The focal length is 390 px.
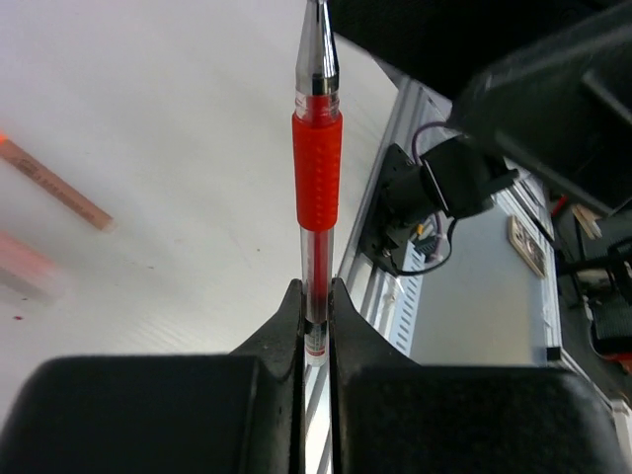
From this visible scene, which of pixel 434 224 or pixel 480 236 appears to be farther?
pixel 480 236

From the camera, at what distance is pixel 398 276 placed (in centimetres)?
47.1

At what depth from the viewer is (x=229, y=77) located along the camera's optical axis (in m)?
0.391

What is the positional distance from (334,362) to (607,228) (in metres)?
4.712

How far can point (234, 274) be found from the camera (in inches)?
12.87

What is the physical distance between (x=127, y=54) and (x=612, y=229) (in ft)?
15.083

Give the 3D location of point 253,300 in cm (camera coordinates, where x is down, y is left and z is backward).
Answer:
(5.3, 5.9, -33.2)

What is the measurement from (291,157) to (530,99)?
0.351m

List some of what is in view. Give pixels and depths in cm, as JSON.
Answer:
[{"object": "red pen", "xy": [317, 158], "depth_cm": 8.7}]

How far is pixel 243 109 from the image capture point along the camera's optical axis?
0.392m

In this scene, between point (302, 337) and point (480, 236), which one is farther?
point (480, 236)

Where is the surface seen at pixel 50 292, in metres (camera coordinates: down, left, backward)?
(0.033, 0.166, -0.235)

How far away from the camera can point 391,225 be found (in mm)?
480

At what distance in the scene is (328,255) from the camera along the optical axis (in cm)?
11.2

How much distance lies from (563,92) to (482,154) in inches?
13.45

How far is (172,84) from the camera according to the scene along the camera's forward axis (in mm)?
341

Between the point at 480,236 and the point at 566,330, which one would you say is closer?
the point at 480,236

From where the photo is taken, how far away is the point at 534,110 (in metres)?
0.084
